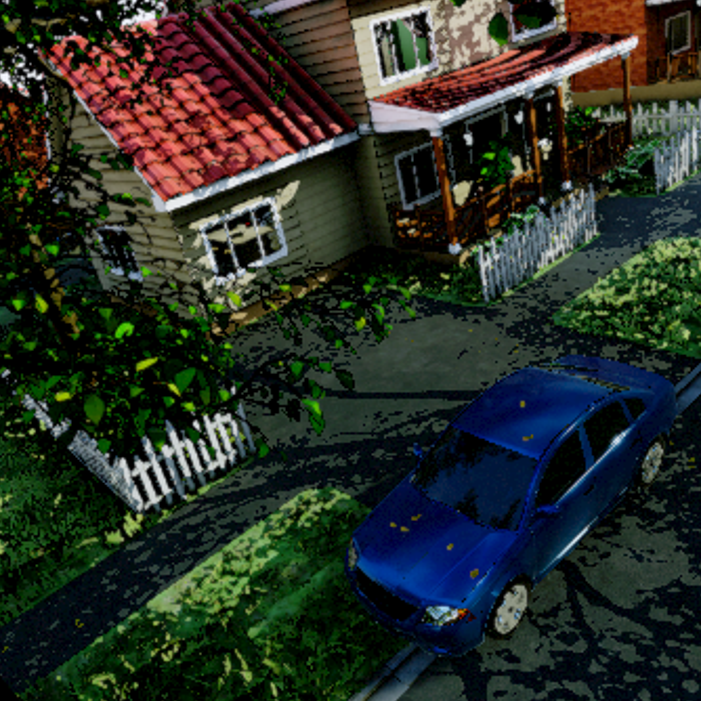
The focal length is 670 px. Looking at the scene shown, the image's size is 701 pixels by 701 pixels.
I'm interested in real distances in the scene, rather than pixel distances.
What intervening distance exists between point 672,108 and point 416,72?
32.6 ft

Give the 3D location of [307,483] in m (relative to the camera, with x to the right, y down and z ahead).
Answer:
(-0.63, 1.85, 9.46)

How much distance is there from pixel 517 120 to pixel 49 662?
16609 mm

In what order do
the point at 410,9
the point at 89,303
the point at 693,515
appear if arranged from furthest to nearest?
the point at 410,9 > the point at 693,515 > the point at 89,303

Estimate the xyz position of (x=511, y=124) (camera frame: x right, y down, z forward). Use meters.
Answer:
(4.34, -6.21, 18.55)

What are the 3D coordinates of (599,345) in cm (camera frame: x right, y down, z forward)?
(404, -11, 1131)

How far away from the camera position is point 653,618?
263 inches

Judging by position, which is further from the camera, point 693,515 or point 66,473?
point 66,473

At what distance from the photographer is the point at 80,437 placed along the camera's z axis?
10132 mm

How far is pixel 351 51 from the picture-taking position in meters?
14.7

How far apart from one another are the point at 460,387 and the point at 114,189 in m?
9.33

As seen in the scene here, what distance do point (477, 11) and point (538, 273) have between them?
7.32 metres

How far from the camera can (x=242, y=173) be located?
1377 centimetres

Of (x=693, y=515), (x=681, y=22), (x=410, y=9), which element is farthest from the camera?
(x=681, y=22)

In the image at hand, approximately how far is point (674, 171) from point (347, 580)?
15.6m

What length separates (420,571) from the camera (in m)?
6.61

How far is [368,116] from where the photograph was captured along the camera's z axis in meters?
15.2

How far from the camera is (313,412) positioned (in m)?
2.80

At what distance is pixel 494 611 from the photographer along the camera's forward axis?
21.2ft

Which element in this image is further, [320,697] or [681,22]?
[681,22]

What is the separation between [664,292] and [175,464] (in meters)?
9.13

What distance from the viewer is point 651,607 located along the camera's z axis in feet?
22.3

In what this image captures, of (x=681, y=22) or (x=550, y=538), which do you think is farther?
(x=681, y=22)
